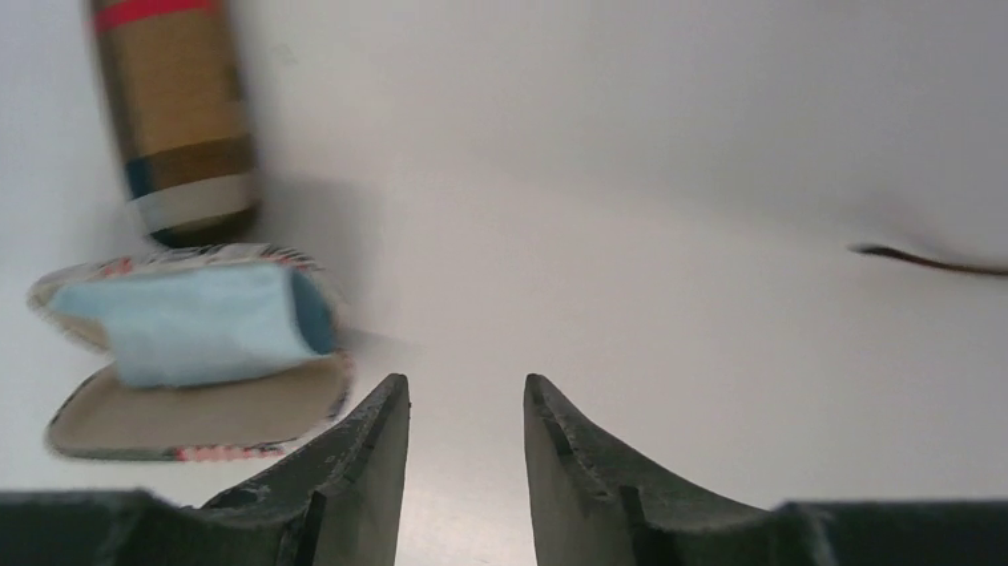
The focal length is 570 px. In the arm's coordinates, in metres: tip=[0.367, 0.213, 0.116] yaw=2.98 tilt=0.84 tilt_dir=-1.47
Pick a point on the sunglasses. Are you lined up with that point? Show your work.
Sunglasses: at (883, 250)
Spot straight below the gripper: (535, 335)
Error right in the picture ≈ 0.134 m
Error up in the picture ≈ 0.036 m
Picture right, in the arm's axes = (cos(yaw), sin(yaw)) = (cos(2.98), sin(2.98)) = (-0.987, 0.161)
Picture up, in the arm's axes = (-sin(yaw), cos(yaw)) = (-0.161, -0.987)
Move = error right × picture right + error up × picture up = 0.134 × (-0.987, 0.161) + 0.036 × (-0.161, -0.987) = (-0.138, -0.014) m
Target = tip + move = (0.367, 0.213) + (-0.138, -0.014) = (0.229, 0.199) m
Distance to move = √((-0.138)² + (-0.014)²) = 0.139 m
Lined up (within 0.02 m)? 0.139 ≥ 0.02, so no
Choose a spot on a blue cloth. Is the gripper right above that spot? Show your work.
Blue cloth: at (202, 326)
Spot straight below the gripper: (535, 335)
Error right in the picture ≈ -0.152 m
Error up in the picture ≈ 0.003 m
Picture right, in the arm's axes = (cos(yaw), sin(yaw)) = (cos(2.98), sin(2.98)) = (-0.987, 0.161)
Picture up, in the arm's axes = (-sin(yaw), cos(yaw)) = (-0.161, -0.987)
Move = error right × picture right + error up × picture up = -0.152 × (-0.987, 0.161) + 0.003 × (-0.161, -0.987) = (0.150, -0.027) m
Target = tip + move = (0.367, 0.213) + (0.150, -0.027) = (0.517, 0.186) m
Distance to move = √(0.150² + (-0.027)²) = 0.152 m
Lined up (within 0.02 m)? 0.152 ≥ 0.02, so no
